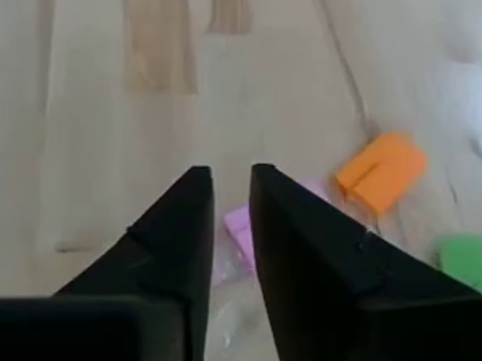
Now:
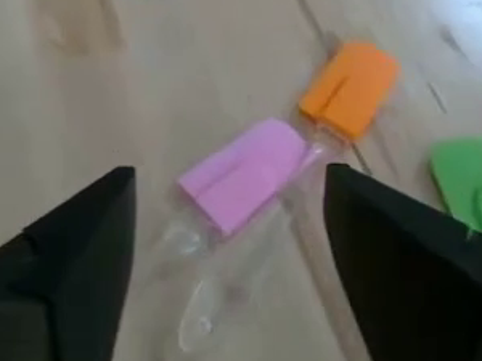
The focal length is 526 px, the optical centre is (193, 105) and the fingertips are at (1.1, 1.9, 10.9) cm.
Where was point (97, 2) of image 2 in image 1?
[181, 50]
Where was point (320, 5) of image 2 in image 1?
[369, 94]
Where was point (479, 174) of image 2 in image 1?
[480, 269]
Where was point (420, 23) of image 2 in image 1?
[453, 129]
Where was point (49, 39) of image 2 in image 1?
[136, 72]
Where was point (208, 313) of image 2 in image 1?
[228, 331]
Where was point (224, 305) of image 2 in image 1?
[241, 326]
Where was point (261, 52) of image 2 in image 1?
[310, 124]
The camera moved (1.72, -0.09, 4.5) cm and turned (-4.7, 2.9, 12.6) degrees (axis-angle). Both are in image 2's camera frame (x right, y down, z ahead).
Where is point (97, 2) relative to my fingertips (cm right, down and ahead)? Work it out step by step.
Same point in image 1: (181, 50)
Lens distortion: small
With the camera's turn undone = (181, 50) rotated by (4.7, -2.9, -12.6) degrees = (138, 13)
Disparity in x = 138 − 97 = 41 px
Pixels from centre = 138 − 193 = -55 px
Depth = (focal length × move right − pixels from centre × move ahead) ÷ disparity = (526 × 1.72 − (-55) × 4.5) ÷ 41 = (904.72 − (-247.5)) ÷ 41 = 1152.22 ÷ 41 = 28.1 cm
Right of the camera = (x − centre x) × depth ÷ focal length = (97 − 193) × 28.1 ÷ 526 = -5.1 cm
Down from the camera = (y − centre y) × depth ÷ focal length = (2 − 105) × 28.1 ÷ 526 = -5.5 cm
Offset = (right, down, depth) − fingertips = (-5.1, -5.5, 28.1) − (1.1, 1.9, 10.9) = (-6.2, -7.4, 17.2) cm
Between the fingers? no
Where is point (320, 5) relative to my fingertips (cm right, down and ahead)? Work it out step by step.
Same point in image 1: (369, 94)
Lens distortion: small, but the parallax is too slight for a reliable depth
Depth ≈ 29.0 cm
Right of the camera = (x − centre x) × depth ÷ focal length = (320 − 193) × 29.0 ÷ 526 = 7.0 cm
Down from the camera = (y − centre y) × depth ÷ focal length = (5 − 105) × 29.0 ÷ 526 = -5.5 cm
Offset = (right, down, depth) − fingertips = (7.0, -5.5, 29.0) − (1.1, 1.9, 10.9) = (5.9, -7.4, 18.1) cm
Between the fingers? no
